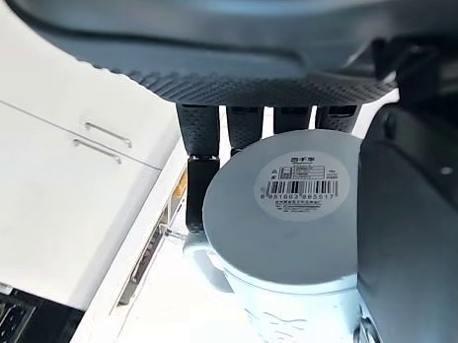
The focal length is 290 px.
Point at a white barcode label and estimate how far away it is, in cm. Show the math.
Pixel: (302, 186)
Edge pixels: (256, 193), (350, 179)
Apparent size = sqrt((350 - 256)^2 + (193 - 179)^2) = 95 px
True size ≈ 2.9 cm
Depth = focal length * true size / apparent size = 290 * 2.9 / 95 = 8.9 cm
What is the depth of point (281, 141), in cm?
10.9
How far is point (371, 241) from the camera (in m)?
0.062
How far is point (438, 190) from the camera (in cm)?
4.2
